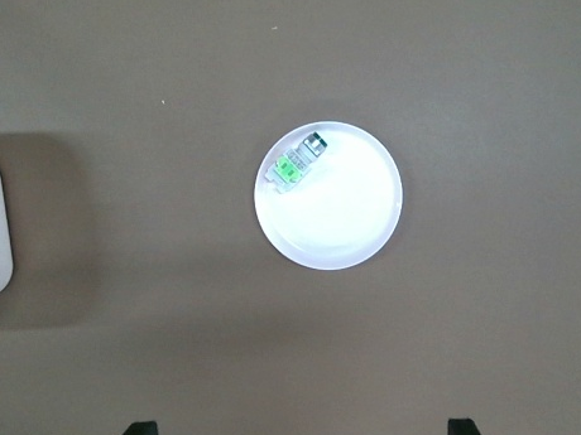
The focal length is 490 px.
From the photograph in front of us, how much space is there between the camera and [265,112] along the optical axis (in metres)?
0.628

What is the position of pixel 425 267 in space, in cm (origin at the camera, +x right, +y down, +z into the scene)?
(17.5, 6.6, 61.9)

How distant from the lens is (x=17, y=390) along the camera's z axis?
0.689m

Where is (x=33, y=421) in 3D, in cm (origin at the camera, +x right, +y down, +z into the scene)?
(-35.6, 28.5, 69.0)

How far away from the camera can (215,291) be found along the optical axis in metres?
0.650

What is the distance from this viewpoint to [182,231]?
0.650 meters

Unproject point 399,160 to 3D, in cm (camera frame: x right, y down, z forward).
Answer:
(13.9, -7.1, 61.4)

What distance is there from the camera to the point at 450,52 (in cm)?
59.9

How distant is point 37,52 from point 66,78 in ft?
0.155

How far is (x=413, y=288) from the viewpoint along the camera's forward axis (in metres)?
0.622

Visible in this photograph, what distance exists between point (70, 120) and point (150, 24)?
15.9 cm

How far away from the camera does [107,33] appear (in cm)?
64.2

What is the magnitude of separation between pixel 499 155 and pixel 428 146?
9.0 centimetres

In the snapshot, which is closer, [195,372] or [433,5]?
[433,5]

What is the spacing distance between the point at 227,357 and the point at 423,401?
10.65 inches

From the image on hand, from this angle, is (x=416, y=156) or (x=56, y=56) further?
(x=56, y=56)

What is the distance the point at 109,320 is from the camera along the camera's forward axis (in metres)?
0.668

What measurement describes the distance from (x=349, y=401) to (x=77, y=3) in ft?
2.016

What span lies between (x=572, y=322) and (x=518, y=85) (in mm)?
315

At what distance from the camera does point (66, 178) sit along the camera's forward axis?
0.661 metres
